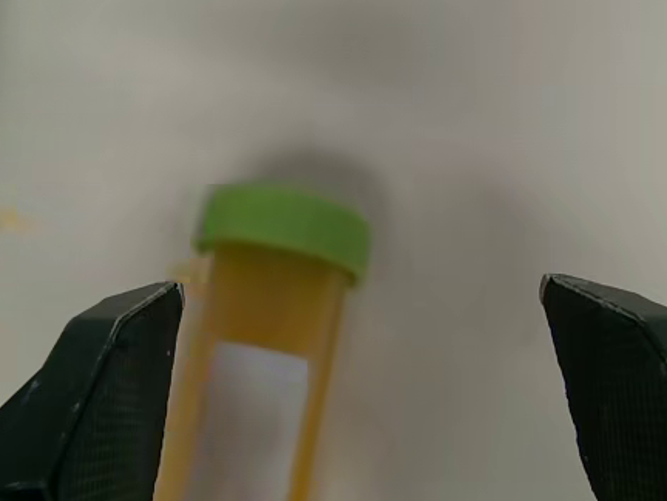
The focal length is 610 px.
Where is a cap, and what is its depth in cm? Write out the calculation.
Position in the image: (281, 228)
Edge pixels: (204, 210), (369, 243)
Apparent size = sqrt((369 - 204)**2 + (243 - 210)**2) = 168 px
Actual size ~ 3.5 cm
Depth = focal length * actual size / apparent size = 610 * 3.5 / 168 = 12.7 cm
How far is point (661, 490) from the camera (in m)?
0.068
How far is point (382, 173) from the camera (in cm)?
14.7
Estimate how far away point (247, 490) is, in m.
0.115
